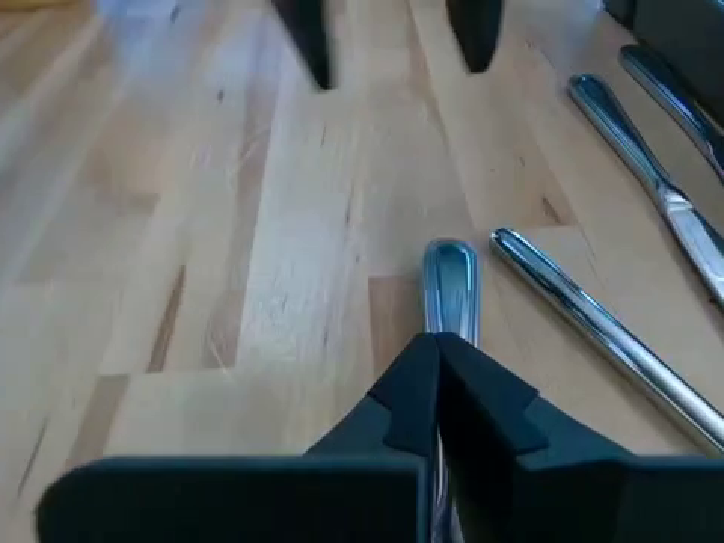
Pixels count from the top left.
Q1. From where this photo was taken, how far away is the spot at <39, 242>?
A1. 20.2cm

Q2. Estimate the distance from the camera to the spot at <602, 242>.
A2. 18.6cm

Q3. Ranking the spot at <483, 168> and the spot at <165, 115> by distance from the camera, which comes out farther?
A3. the spot at <165, 115>

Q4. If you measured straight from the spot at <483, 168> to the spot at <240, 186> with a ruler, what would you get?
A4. 11.0cm

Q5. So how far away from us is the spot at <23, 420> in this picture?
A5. 14.9cm

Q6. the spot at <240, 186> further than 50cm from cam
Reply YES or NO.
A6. NO

